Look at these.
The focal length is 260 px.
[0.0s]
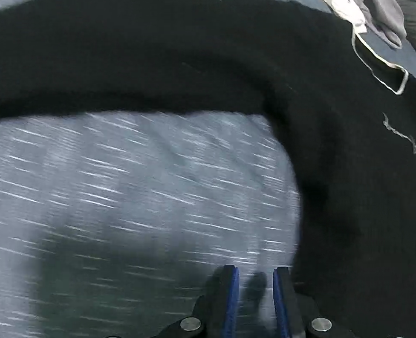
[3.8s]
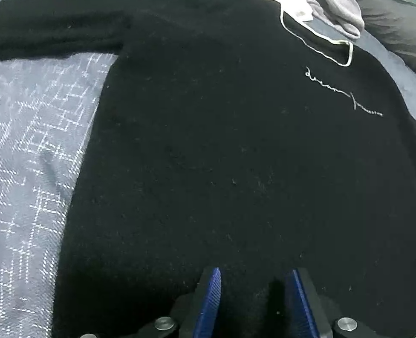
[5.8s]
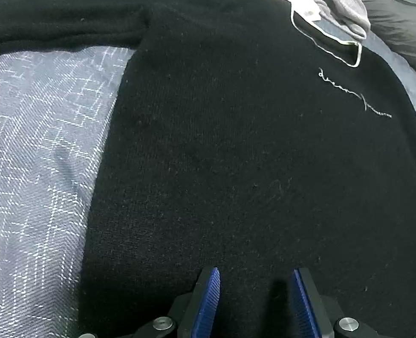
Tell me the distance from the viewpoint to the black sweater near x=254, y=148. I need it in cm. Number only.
15.6
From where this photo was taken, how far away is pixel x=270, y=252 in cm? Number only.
12.6
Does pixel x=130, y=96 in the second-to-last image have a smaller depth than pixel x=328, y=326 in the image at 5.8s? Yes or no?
no
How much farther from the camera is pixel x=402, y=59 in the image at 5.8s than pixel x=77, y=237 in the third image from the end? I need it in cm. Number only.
60.3
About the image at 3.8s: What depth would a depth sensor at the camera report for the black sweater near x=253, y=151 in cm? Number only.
16.6
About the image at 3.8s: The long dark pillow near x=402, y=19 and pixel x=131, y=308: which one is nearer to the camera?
pixel x=131, y=308
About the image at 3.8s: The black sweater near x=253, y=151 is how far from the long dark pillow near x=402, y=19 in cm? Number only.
94.0
